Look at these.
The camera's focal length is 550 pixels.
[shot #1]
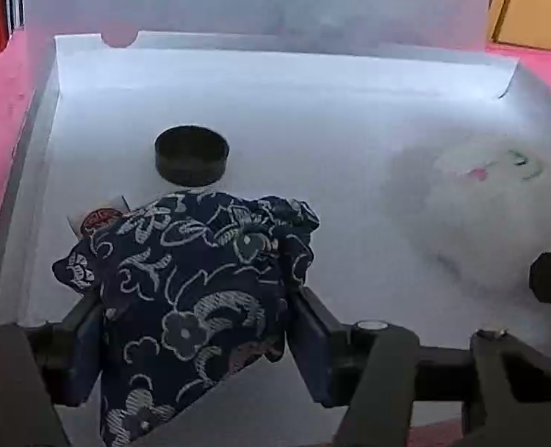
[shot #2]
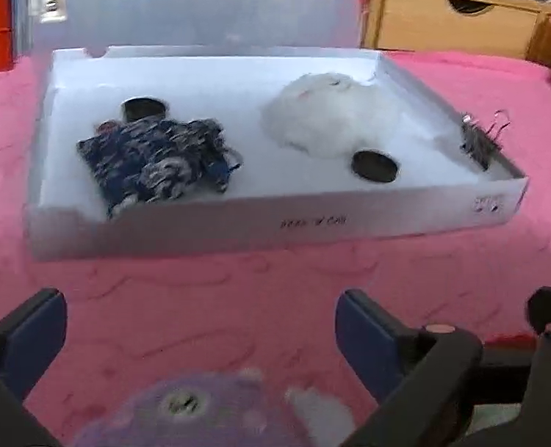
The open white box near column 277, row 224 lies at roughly 0.281 m from the camera.
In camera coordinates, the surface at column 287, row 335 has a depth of 0.247 m.
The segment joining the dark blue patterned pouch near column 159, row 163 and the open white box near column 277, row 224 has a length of 0.072 m.
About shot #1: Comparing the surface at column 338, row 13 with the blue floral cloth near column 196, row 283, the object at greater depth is the surface at column 338, row 13.
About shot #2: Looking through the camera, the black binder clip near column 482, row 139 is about 0.361 m away.
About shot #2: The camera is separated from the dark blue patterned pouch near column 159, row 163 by 0.291 m.
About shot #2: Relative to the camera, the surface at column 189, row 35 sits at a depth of 0.464 m.
